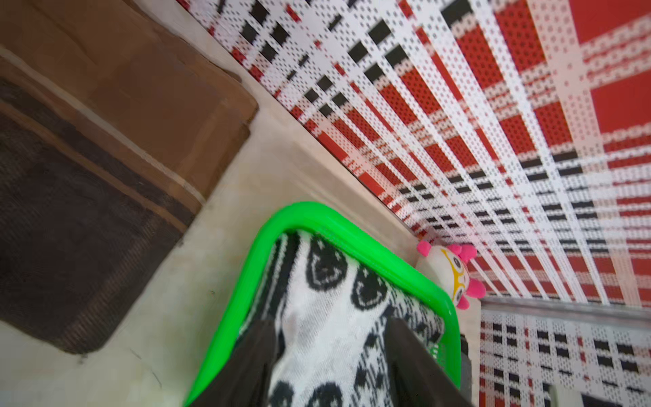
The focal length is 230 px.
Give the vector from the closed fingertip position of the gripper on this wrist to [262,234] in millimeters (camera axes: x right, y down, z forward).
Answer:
(-57, -23, 106)

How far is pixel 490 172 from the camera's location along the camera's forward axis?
0.357 meters

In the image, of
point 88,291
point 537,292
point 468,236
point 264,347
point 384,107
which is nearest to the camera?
point 264,347

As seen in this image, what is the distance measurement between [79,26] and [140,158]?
117mm

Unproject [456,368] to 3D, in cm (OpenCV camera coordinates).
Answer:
(20.4, 24.8, 36.0)

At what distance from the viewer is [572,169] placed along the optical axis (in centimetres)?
30.4

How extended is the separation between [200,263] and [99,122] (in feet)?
0.485

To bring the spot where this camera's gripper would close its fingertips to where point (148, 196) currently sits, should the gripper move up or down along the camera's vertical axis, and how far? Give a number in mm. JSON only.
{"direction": "up", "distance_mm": 54}

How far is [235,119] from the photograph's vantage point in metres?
0.271

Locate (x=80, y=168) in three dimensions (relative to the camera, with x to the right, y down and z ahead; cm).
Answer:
(-19.7, -2.4, 18.2)

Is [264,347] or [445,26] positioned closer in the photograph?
[264,347]

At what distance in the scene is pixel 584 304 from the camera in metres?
0.558

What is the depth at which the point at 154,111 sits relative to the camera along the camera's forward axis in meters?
0.221

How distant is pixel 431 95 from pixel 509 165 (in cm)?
16.1

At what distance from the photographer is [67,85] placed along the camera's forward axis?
0.186 meters

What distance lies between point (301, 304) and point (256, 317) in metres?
0.055

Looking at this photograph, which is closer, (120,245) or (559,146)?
(120,245)

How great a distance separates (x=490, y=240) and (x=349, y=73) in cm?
45.5

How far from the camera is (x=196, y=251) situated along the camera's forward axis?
0.245 meters

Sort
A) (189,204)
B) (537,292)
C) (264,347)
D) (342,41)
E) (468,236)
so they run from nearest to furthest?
(264,347), (189,204), (342,41), (468,236), (537,292)

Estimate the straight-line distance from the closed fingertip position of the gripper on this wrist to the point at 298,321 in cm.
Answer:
15.1

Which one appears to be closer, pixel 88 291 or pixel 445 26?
pixel 88 291

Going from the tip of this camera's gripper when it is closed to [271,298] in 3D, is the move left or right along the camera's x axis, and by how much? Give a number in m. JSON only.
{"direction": "left", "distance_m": 0.050}

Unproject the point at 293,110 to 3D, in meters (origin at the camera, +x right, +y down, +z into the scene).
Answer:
(-0.057, -0.141, 0.380)

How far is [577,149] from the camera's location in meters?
0.281

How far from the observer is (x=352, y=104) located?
1.121 feet

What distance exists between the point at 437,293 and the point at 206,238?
0.341 meters
